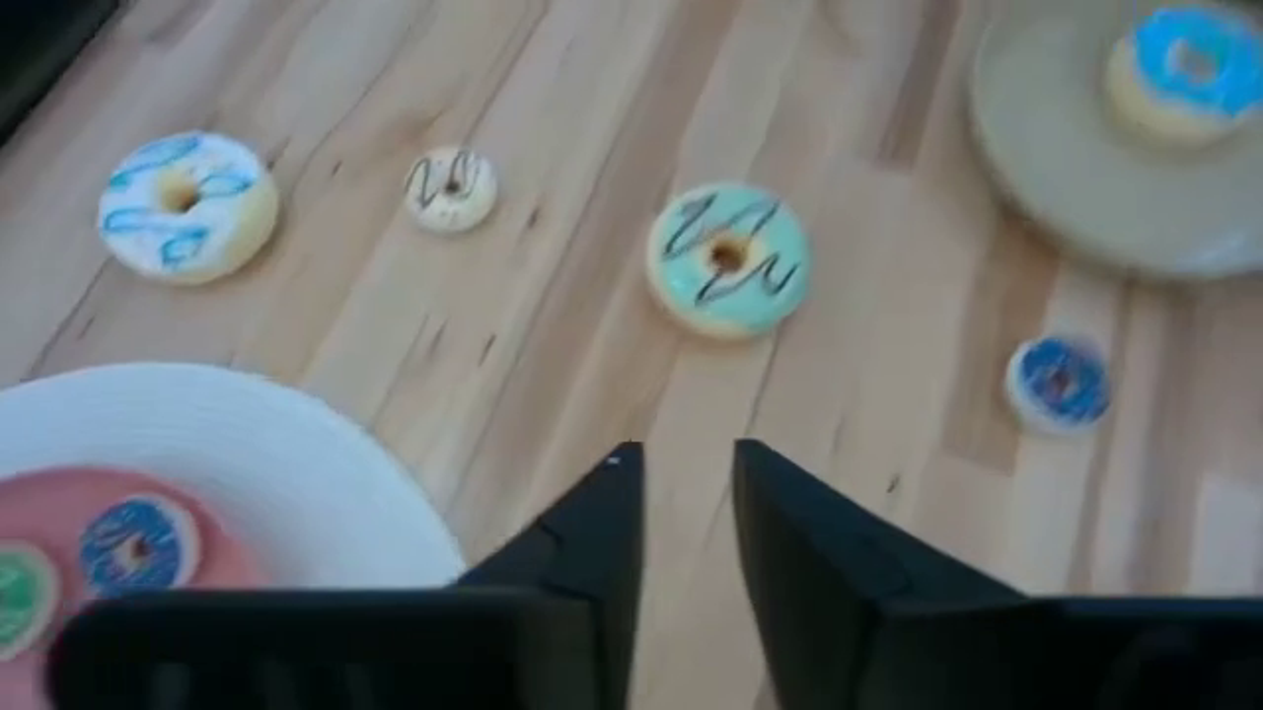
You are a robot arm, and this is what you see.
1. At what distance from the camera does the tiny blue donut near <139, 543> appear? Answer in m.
0.272 m or so.
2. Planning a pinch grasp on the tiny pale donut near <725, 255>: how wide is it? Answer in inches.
Something like 3.2 in.
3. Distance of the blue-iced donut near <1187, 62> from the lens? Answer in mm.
Roughly 354 mm from the viewpoint.
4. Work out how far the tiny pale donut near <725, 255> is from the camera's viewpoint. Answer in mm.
Somewhere near 325 mm.
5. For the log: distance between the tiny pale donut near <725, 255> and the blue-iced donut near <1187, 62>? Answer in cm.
About 28.8 cm.
